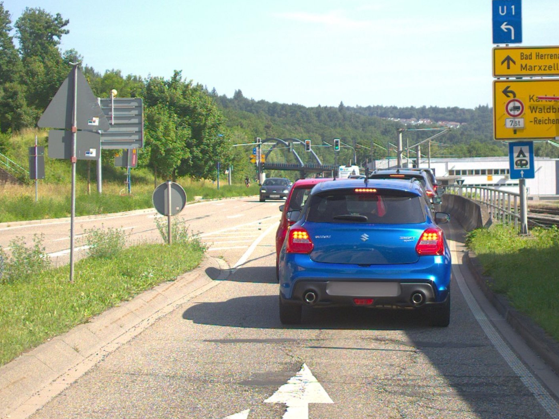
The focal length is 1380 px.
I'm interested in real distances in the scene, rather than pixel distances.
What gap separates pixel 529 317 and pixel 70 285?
4.89 m

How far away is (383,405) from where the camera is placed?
8986 mm

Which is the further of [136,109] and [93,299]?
[136,109]

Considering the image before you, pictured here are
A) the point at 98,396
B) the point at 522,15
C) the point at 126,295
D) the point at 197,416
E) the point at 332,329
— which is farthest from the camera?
the point at 522,15

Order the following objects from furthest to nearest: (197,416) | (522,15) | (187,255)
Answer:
(522,15) → (187,255) → (197,416)

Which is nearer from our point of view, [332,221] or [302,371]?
[302,371]

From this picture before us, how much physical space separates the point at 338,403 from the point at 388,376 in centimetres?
145

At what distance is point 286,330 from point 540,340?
242 centimetres

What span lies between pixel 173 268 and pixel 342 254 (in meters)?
4.84

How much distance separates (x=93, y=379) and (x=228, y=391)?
108 cm

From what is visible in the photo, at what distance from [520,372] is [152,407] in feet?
10.3

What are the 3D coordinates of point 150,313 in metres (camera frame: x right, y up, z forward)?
(-1.34, -1.07, 14.34)

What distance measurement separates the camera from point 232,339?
1250cm

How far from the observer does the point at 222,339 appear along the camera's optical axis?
41.0 feet

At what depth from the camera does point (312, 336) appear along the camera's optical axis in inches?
508

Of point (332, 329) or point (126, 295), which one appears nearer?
point (332, 329)

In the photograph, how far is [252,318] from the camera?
560 inches

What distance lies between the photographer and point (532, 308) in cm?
1399

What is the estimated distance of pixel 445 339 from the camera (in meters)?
12.8

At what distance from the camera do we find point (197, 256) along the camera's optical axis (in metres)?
20.3

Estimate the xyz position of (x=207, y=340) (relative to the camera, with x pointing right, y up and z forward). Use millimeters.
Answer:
(-643, -1165, 12365)

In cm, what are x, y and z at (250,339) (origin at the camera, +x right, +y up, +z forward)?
(-26, -117, 1251)

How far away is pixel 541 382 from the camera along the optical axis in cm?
1006
